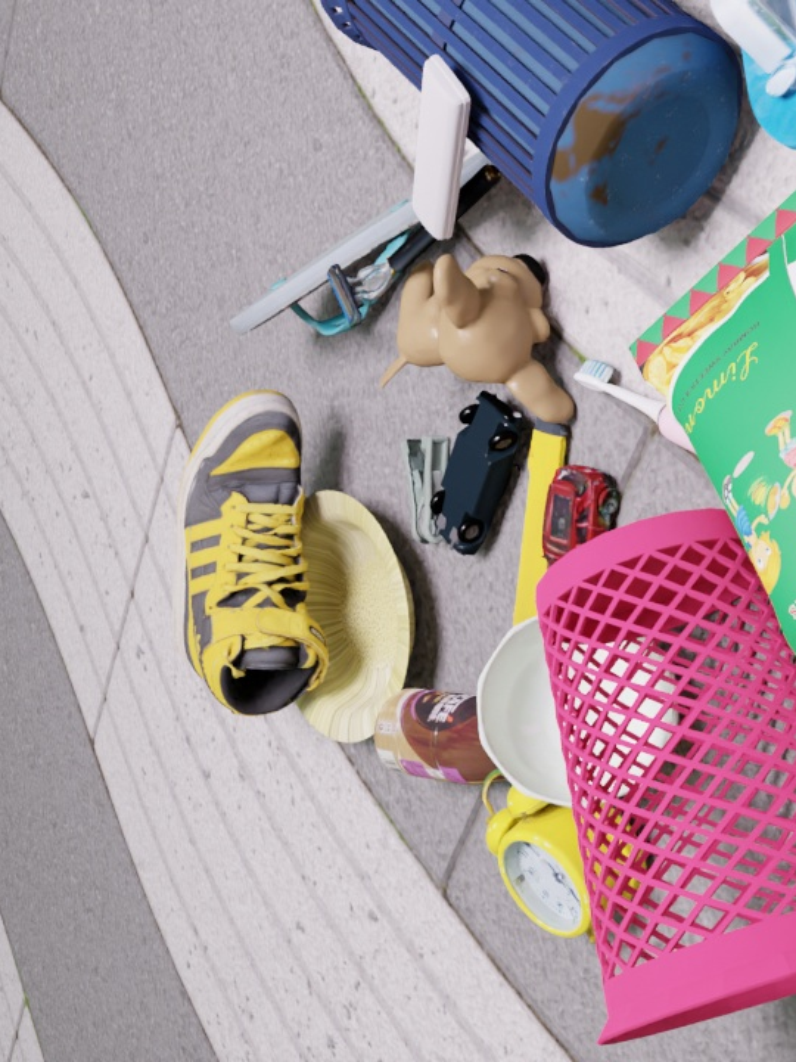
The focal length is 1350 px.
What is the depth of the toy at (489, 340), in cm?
84.7
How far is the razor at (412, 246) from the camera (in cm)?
83.6
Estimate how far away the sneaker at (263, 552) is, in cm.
97.6
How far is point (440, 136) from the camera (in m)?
0.74
